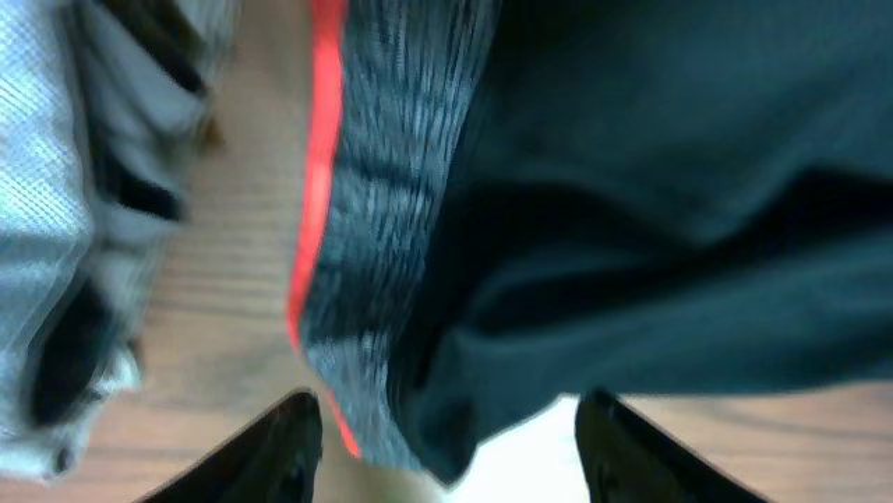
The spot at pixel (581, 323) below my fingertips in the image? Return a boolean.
false

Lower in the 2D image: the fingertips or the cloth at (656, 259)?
the fingertips

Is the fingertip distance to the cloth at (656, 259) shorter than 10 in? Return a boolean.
true

